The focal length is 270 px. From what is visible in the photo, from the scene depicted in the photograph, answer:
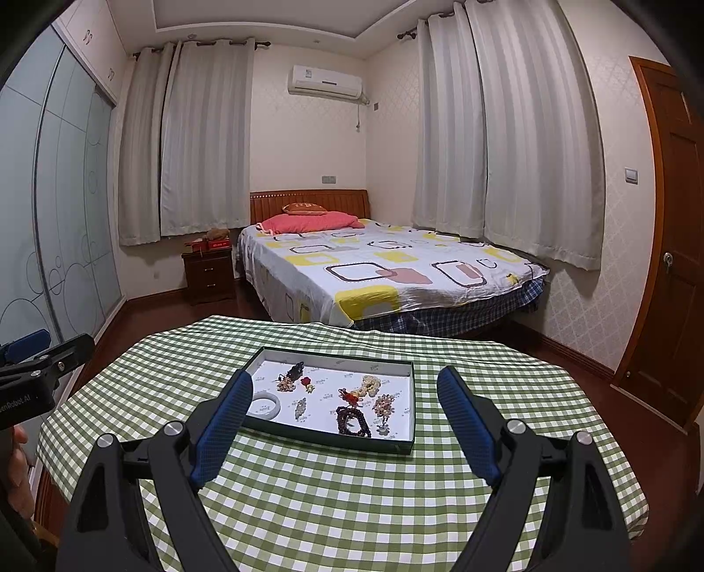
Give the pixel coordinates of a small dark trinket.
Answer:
[296, 368]

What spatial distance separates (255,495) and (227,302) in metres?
2.183

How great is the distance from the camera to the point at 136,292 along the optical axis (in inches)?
85.53

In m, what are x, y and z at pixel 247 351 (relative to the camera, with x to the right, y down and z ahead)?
(-0.232, 0.122, 0.627)

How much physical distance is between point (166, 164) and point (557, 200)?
3.027 m

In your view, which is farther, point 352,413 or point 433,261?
point 433,261

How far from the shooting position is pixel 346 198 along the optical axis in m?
2.930

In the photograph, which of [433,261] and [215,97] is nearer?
[433,261]

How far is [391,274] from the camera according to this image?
3.306 ft

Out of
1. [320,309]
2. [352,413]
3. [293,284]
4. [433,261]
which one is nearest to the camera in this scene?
[352,413]

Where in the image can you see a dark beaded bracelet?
[352,421]

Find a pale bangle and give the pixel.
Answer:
(266, 405)

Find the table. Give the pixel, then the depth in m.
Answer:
(440, 506), 0.258 m

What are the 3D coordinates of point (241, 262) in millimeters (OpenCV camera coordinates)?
(-1010, -400, 2555)

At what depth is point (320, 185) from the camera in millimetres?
2807

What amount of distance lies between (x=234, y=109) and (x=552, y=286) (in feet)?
9.967

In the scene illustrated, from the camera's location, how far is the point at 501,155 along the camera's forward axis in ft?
4.583

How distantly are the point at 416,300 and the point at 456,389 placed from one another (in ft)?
2.724

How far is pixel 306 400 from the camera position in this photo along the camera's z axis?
473mm

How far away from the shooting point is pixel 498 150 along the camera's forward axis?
1402 mm

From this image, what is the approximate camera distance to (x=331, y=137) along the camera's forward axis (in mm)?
2665

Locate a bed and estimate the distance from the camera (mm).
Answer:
(396, 273), 1025 mm

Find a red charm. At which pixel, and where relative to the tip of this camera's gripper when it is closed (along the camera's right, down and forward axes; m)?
(350, 397), offset (0.013, 0.140, 0.350)
